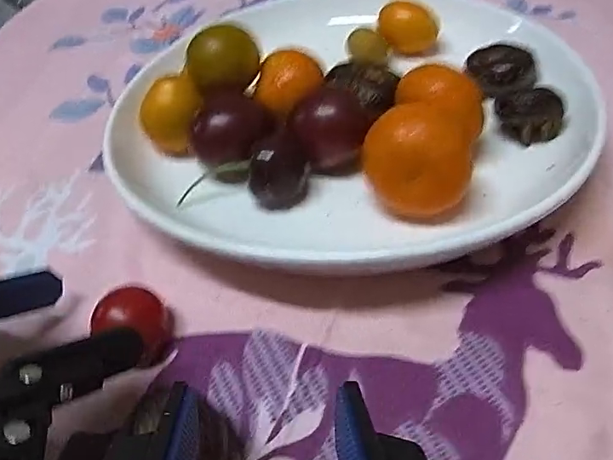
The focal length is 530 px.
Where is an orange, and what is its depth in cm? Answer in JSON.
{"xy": [416, 152], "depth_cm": 18.8}
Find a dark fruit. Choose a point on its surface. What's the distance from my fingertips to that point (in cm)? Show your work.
Where the fingertips would meet: pixel (270, 410), depth ≈ 12.9 cm
Dark fruit: pixel (331, 124), depth ≈ 22.1 cm
Forward = object depth - fingertip depth = 22.1 - 12.9 = 9.2 cm
Right of the fingertips ≈ 2.7 cm
Down from the fingertips ≈ -9.7 cm
Distance = √(forward² + right² + down²) = √(9.2² + 2.7² + (-9.7)²) = 13.6 cm
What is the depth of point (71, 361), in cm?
15.5
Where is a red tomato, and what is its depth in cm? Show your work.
Pixel: (128, 305)
Edges: (102, 299), (168, 343)
Size in the image = √((168 - 102)² + (343 - 299)²) = 79 px
Physical size ≈ 3.1 cm
Depth = focal length × physical size / size in the image = 530 × 3.1 / 79 = 20.8 cm
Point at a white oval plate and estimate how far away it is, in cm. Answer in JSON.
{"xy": [336, 228], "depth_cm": 22.0}
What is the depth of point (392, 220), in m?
0.216
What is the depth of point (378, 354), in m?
0.185
